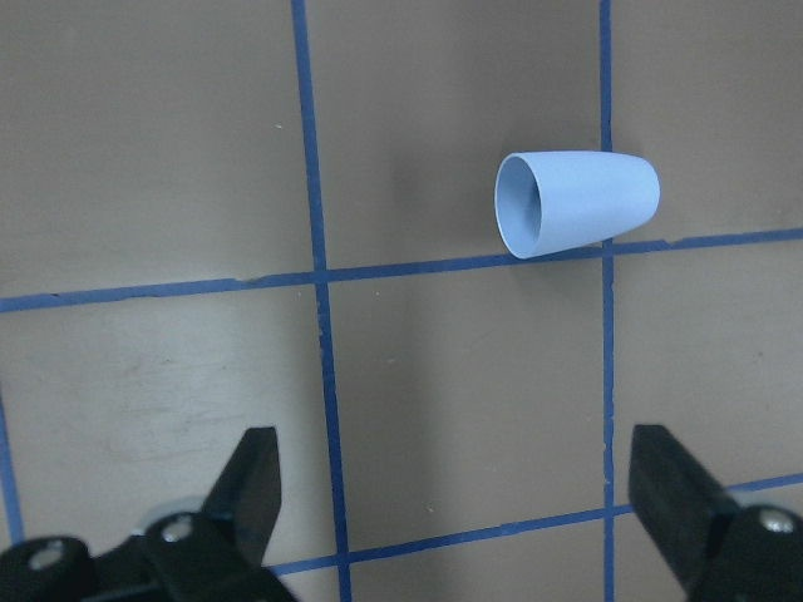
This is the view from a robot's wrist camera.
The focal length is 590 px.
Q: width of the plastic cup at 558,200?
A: ~69 millimetres.
